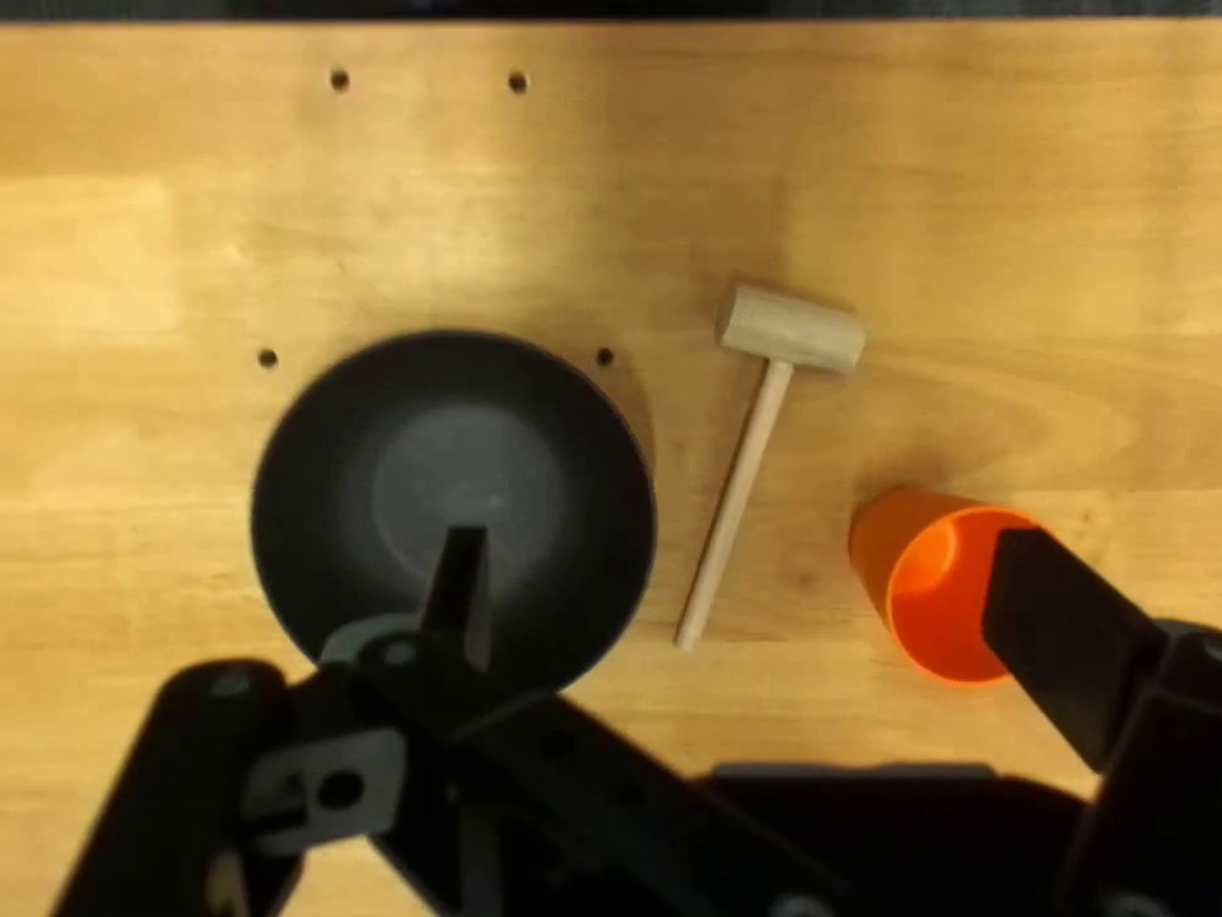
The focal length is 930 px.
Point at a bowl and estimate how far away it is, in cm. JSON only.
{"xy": [465, 460], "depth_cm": 45.2}
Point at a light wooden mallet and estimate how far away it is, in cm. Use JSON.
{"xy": [792, 333], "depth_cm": 41.6}
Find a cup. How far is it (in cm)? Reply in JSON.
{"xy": [936, 597], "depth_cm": 45.0}
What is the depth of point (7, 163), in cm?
42.8
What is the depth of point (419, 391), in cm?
43.7
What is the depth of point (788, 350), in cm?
42.1
